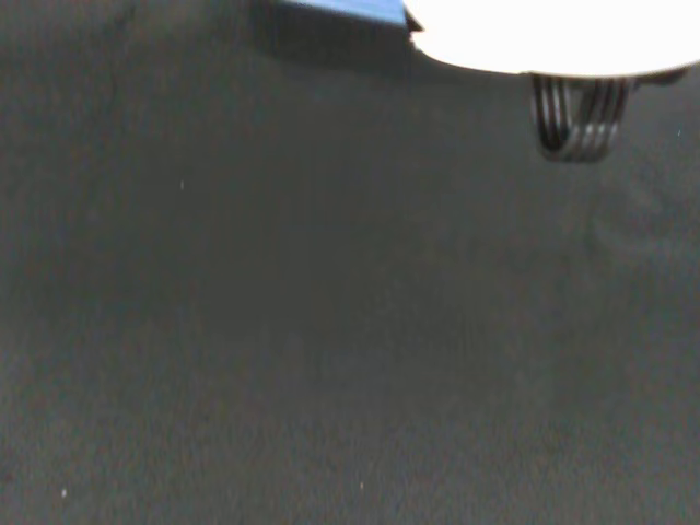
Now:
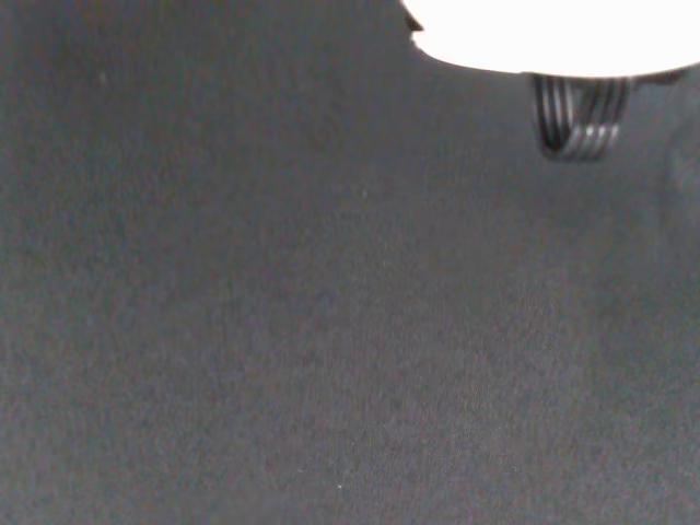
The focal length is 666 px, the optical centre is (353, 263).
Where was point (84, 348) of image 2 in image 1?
[160, 381]
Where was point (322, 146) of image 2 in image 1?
[337, 220]
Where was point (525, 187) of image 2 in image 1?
[489, 245]
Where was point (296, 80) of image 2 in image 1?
[318, 175]
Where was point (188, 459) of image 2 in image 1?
[240, 470]
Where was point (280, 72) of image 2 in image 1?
[306, 170]
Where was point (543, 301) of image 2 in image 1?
[510, 330]
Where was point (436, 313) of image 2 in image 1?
[430, 342]
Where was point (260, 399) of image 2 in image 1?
[296, 417]
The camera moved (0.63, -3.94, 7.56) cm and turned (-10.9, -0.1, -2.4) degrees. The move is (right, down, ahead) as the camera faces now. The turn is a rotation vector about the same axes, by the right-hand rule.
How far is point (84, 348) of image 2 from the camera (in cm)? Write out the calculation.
Same point in image 1: (160, 381)
Lens distortion: small
Without the rotation = (160, 381) rotated by (10.9, 0.1, 2.4) degrees = (162, 245)
Parallax in y = 245 - 348 = -103 px
Pixels from centre = 245 - 263 = -18 px
Depth = (focal length × move down - pixels from centre × move ahead) / parallax = (666 × (-3.94) - (-18) × 7.56) / (-103) = (-2624.04 - (-136.08)) / (-103) = -2487.96 / (-103) = 24.2 cm
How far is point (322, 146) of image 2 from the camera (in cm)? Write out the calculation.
Same point in image 1: (337, 220)
Lens distortion: small
Without the rotation = (337, 220) rotated by (10.9, 0.1, 2.4) degrees = (342, 89)
Parallax in y = 89 - 146 = -57 px
Pixels from centre = 89 - 263 = -174 px
Depth = (focal length × move down - pixels from centre × move ahead) / parallax = (666 × (-3.94) - (-174) × 7.56) / (-57) = (-2624.04 - (-1315.44)) / (-57) = -1308.6 / (-57) = 23.0 cm
